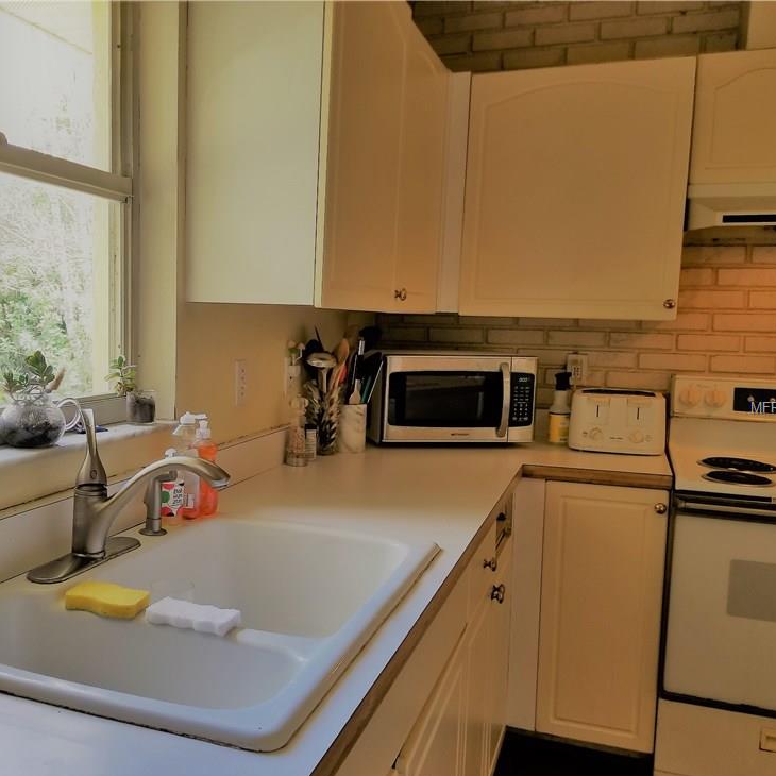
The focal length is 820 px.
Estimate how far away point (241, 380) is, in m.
2.09
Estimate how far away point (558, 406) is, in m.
2.84
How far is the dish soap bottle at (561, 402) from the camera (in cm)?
287.6
